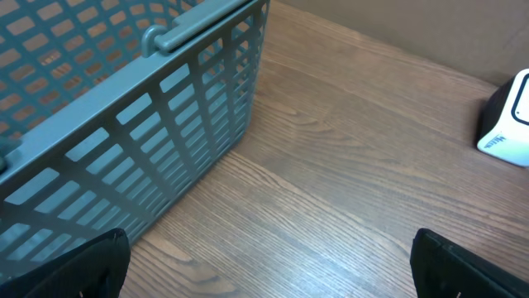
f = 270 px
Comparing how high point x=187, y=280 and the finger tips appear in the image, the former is lower.
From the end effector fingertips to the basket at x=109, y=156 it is 147 millimeters.
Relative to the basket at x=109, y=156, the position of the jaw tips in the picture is lower.
